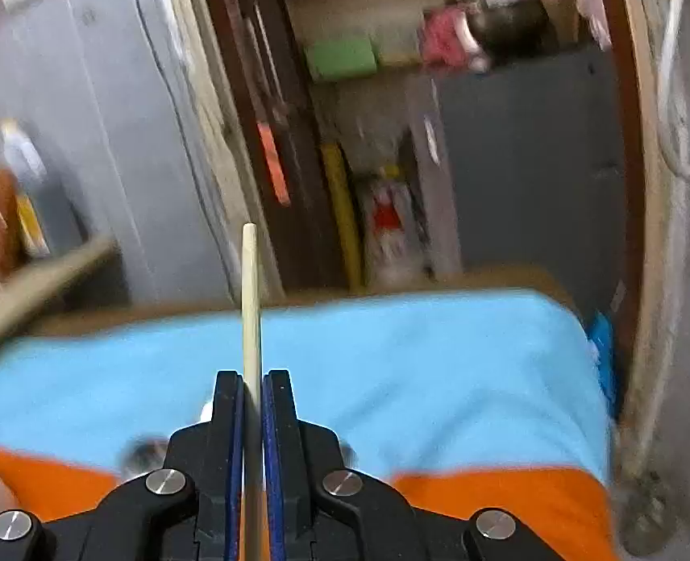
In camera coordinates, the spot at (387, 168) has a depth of 187.9 cm.
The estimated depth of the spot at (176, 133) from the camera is 72.4 cm.
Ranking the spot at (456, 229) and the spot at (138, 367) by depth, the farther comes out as the spot at (456, 229).
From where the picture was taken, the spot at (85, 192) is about 77.1 cm away.
